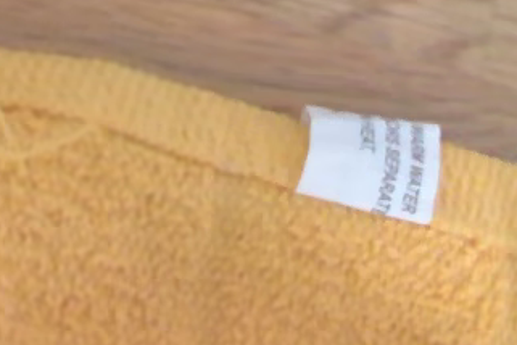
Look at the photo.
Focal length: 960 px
Input: Does the white care label measure less than 2.8 centimetres from side to side?
A) No
B) Yes
Output: B
Input: Where along the depth axis is the towel, counting from the camera?
A) 23 centimetres
B) 15 centimetres
C) 34 centimetres
D) 10 centimetres
Output: B
Input: What is the true 3D distance from the white care label at column 368, row 166 to the towel at column 205, row 324?
A) 6 centimetres
B) 4 centimetres
Output: B
Input: How far into the scene is the white care label, counting from the camera?
A) 32 centimetres
B) 7 centimetres
C) 15 centimetres
Output: C
